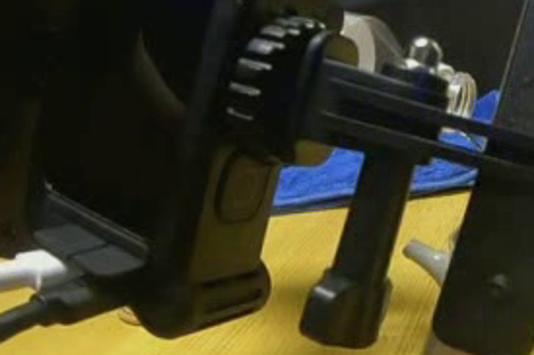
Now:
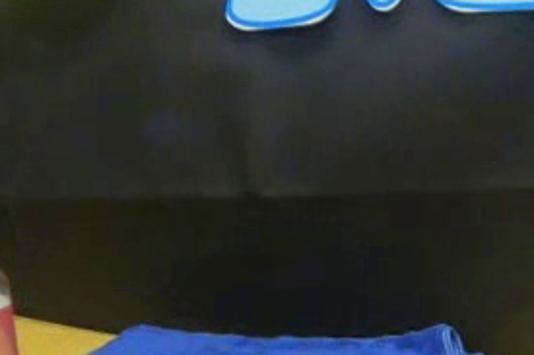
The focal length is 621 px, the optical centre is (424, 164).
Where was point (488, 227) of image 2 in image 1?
[521, 10]
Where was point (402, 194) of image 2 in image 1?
out of view
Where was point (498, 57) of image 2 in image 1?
out of view
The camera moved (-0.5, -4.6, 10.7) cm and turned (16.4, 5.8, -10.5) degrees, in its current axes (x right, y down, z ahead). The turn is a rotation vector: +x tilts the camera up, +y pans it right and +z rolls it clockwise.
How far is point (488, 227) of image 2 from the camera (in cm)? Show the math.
Same point in image 1: (521, 10)
Lens distortion: too large to triangulate
Depth by eye ≈ 53.7 cm
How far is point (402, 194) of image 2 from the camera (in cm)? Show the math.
Same point in image 1: out of view, so can't triangulate
Depth by eye ≈ 54.3 cm
